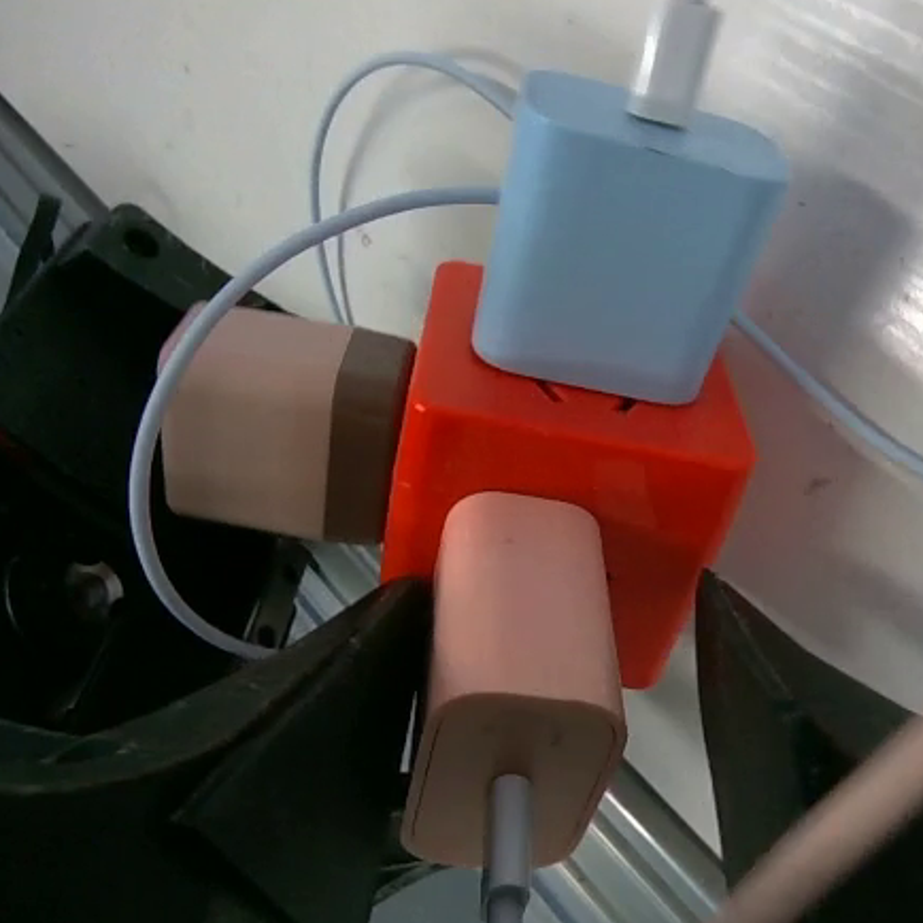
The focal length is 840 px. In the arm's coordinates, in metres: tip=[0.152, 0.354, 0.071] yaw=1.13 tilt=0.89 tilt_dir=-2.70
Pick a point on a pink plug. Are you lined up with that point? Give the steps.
Pink plug: pixel (519, 666)
Where the gripper would land if lowered vertically: (746, 505)
Error right in the picture: about 0.023 m (measured parallel to the ground, though from here the point appears left of the landing spot)
Error up in the picture: about 0.009 m (measured parallel to the ground, though from here the point appears below the landing spot)
Picture right, in the arm's axes = (cos(yaw), sin(yaw)) = (cos(1.13), sin(1.13)) = (0.427, 0.904)
Picture up, in the arm's axes = (-sin(yaw), cos(yaw)) = (-0.904, 0.427)
Move = error right * picture right + error up * picture up = 0.023 * (0.427, 0.904) + 0.009 * (-0.904, 0.427) = (0.002, 0.025) m
Target = tip + move = (0.152, 0.354) + (0.002, 0.025) = (0.154, 0.379) m
Distance to move = sqrt(0.002^2 + 0.025^2) = 0.025 m
Lined up (within 0.02 m)? 0.025 >= 0.02, so no
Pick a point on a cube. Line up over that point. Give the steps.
Cube: pixel (622, 464)
Where the gripper would land if lowered vertically: (746, 505)
Error right in the picture: about 0.014 m (measured parallel to the ground, though from here the point appears left of the landing spot)
Error up in the picture: about 0.027 m
Picture right, in the arm's axes = (cos(yaw), sin(yaw)) = (cos(1.13), sin(1.13)) = (0.427, 0.904)
Picture up, in the arm's axes = (-sin(yaw), cos(yaw)) = (-0.904, 0.427)
Move = error right * picture right + error up * picture up = 0.014 * (0.427, 0.904) + 0.027 * (-0.904, 0.427) = (-0.018, 0.024) m
Target = tip + move = (0.152, 0.354) + (-0.018, 0.024) = (0.134, 0.378) m
Distance to move = sqrt((-0.018)^2 + 0.024^2) = 0.030 m
Lined up before the move (within 0.02 m)? 0.030 >= 0.02, so no
